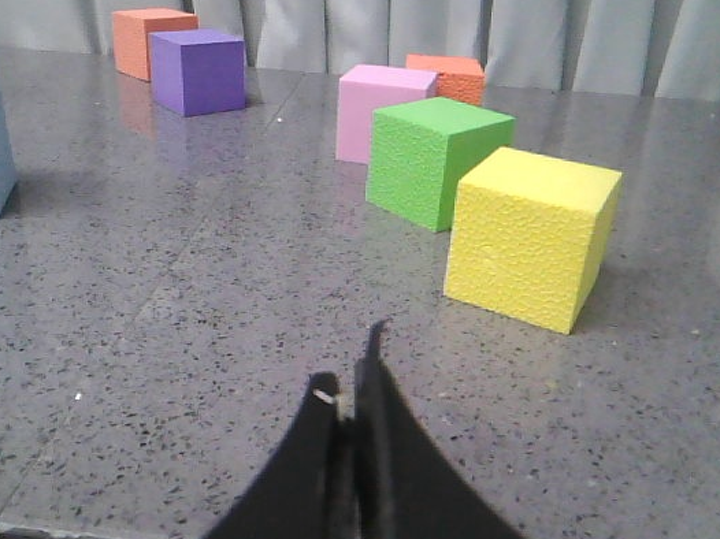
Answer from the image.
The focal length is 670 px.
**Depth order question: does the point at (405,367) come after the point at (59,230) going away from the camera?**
no

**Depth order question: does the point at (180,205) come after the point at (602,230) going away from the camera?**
yes

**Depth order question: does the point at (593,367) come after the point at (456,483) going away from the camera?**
yes

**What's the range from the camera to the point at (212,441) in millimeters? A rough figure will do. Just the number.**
230

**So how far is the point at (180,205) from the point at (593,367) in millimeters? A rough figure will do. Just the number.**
246

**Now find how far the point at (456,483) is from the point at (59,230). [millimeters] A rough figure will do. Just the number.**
333

